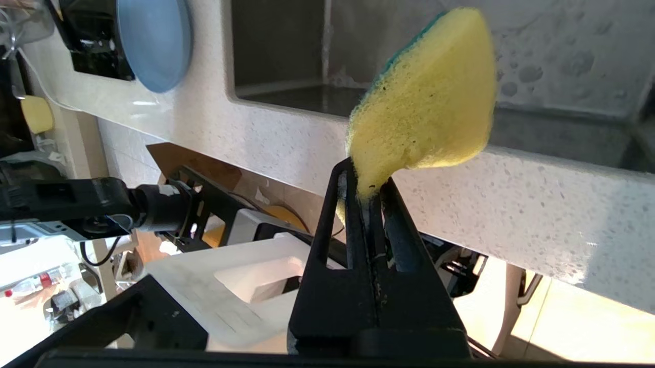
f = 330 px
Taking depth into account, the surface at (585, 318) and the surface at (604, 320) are 1.8 inches apart.
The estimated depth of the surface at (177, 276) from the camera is 11.9 inches.
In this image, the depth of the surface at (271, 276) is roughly 16.8 inches.
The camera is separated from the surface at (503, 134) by 13.1 inches.
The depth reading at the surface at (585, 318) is 41.4 inches.
